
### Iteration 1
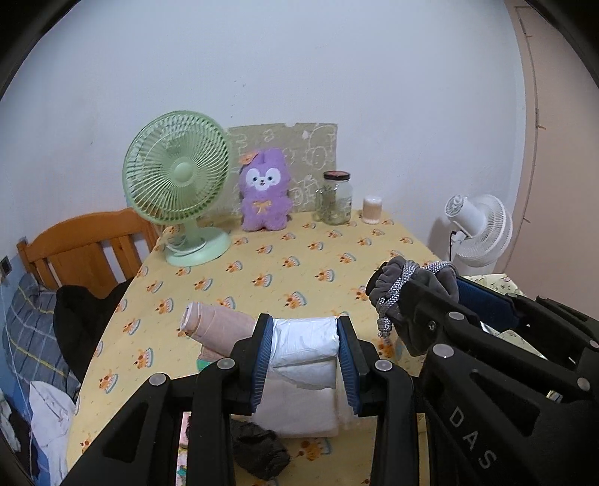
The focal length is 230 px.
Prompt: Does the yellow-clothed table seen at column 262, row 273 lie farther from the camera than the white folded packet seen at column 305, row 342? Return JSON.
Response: {"estimate": true}

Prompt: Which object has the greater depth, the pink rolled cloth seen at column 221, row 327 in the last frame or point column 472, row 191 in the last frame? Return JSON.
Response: {"estimate": "point column 472, row 191 in the last frame"}

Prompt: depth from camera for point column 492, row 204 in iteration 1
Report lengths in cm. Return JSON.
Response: {"estimate_cm": 61.3}


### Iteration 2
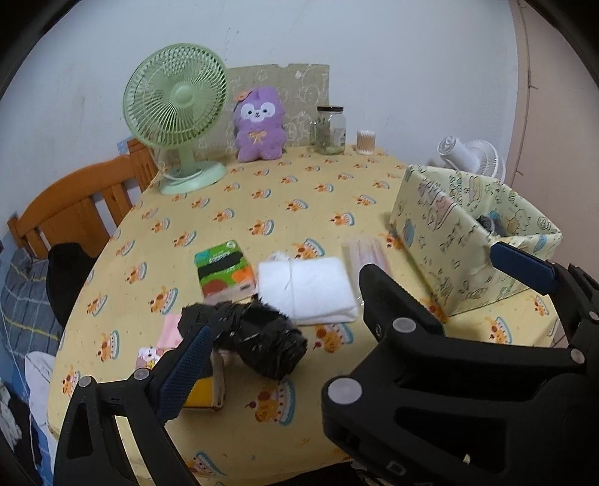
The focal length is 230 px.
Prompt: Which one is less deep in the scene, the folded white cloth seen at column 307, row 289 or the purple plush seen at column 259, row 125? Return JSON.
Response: {"estimate": "folded white cloth"}

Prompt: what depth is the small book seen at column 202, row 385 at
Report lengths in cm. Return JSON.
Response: {"estimate_cm": 13.2}

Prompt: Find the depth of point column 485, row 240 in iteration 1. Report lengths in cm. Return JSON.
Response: {"estimate_cm": 61.2}


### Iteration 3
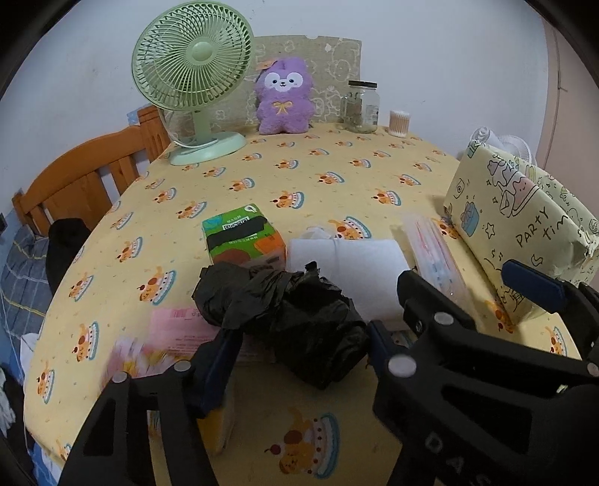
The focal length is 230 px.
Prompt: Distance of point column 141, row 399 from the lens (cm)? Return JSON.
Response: {"estimate_cm": 5.4}

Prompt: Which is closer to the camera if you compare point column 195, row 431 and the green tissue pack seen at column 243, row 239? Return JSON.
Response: {"estimate": "point column 195, row 431"}

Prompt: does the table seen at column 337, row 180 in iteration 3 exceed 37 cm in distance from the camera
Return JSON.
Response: {"estimate": false}

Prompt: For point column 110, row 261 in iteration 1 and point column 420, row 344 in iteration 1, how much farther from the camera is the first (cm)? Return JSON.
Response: {"estimate_cm": 53.4}


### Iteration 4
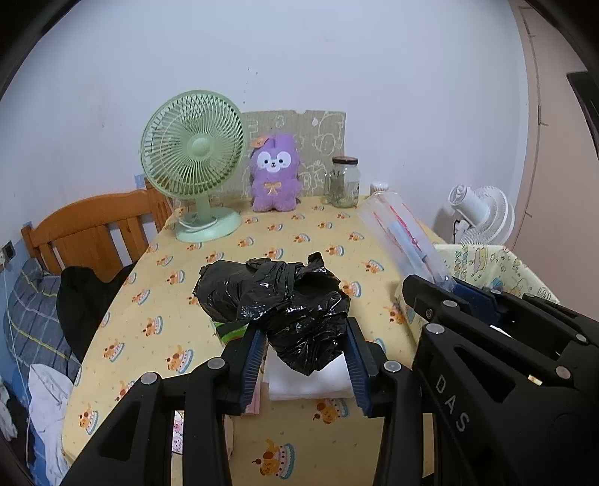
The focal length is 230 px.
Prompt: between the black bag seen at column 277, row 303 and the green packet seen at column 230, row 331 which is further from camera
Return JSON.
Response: {"estimate": "green packet"}

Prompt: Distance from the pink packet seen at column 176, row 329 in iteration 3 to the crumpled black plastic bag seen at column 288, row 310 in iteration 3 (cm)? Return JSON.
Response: {"estimate_cm": 8.4}

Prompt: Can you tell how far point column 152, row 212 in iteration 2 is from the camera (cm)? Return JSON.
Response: {"estimate_cm": 38.1}

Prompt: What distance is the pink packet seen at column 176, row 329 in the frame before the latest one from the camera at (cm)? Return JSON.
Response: {"estimate_cm": 12.9}

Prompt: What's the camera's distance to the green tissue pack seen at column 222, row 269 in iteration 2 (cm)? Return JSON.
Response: {"estimate_cm": 22.4}

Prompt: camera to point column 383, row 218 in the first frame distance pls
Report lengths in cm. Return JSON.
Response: {"estimate_cm": 66.9}

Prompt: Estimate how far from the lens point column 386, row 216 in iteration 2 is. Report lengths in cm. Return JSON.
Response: {"estimate_cm": 33.5}

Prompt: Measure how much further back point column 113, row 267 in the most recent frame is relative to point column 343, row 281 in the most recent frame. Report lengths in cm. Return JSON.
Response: {"estimate_cm": 32.9}

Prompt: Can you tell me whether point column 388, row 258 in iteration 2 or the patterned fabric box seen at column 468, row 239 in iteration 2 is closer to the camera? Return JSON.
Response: {"estimate": "patterned fabric box seen at column 468, row 239 in iteration 2"}

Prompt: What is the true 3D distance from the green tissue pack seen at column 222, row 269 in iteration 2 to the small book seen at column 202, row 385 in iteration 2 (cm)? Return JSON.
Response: {"estimate_cm": 12.0}

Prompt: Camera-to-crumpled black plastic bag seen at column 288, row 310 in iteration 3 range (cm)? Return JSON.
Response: {"estimate_cm": 10.1}

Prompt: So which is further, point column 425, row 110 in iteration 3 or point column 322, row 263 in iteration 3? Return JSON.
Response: {"estimate": "point column 425, row 110 in iteration 3"}

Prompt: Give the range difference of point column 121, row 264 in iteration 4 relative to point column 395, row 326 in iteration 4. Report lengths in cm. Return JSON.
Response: {"estimate_cm": 42.4}

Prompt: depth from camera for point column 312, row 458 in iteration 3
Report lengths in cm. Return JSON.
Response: {"estimate_cm": 8.4}

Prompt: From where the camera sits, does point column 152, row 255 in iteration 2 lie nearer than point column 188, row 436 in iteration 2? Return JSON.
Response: {"estimate": false}

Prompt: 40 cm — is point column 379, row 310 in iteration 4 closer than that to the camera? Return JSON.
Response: {"estimate": true}

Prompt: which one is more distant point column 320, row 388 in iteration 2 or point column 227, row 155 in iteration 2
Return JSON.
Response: {"estimate": "point column 227, row 155 in iteration 2"}

